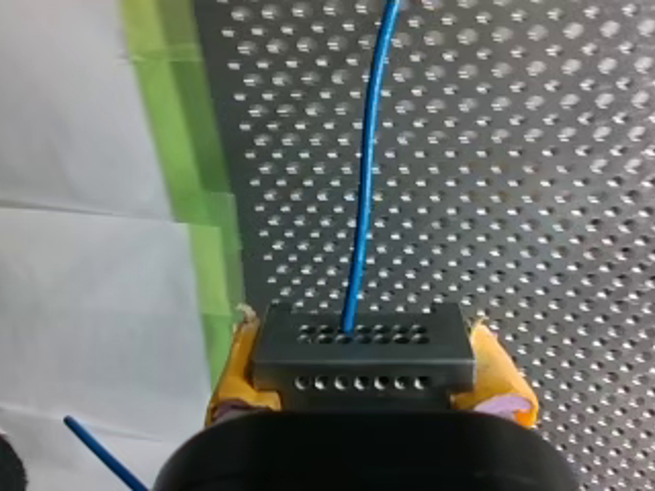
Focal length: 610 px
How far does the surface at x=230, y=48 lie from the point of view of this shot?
approximately 40.8 cm
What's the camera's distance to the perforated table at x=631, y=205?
approximately 38.7 cm
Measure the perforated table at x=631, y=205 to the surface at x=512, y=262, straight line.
approximately 8.4 cm
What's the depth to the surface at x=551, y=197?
approximately 39.7 cm
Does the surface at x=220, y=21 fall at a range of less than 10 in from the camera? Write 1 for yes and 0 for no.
0
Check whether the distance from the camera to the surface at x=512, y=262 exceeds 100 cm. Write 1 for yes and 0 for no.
0
